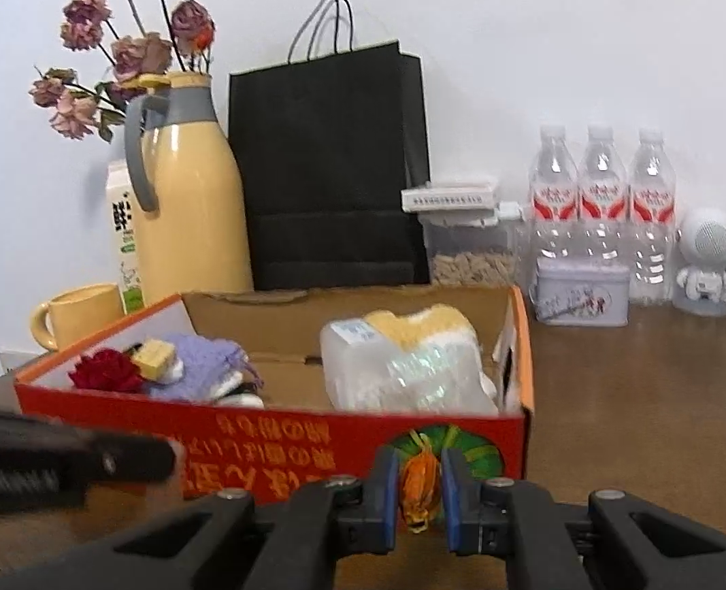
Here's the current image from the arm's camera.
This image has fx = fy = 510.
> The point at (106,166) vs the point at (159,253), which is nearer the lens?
The point at (159,253).
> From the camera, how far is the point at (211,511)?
Around 8.3 cm.
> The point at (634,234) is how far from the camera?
Around 54.8 cm.
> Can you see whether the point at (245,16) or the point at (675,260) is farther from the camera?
The point at (245,16).
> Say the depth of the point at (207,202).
Around 53.4 cm.
